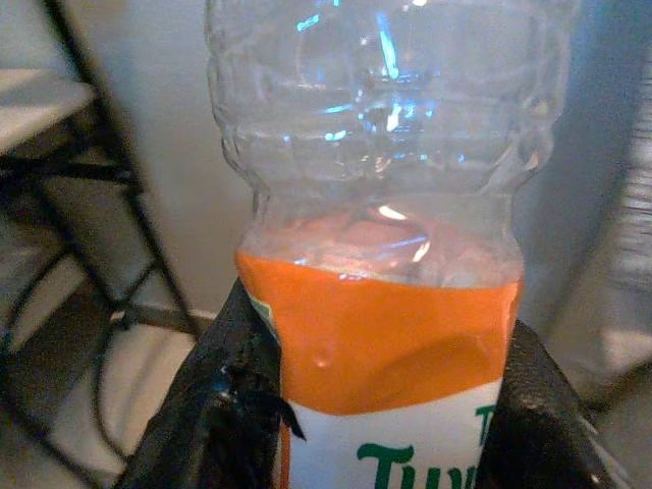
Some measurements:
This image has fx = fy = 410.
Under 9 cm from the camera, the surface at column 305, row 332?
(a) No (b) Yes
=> b
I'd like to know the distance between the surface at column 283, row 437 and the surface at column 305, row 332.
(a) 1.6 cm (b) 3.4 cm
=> a
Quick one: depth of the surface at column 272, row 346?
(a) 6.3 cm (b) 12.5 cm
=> a
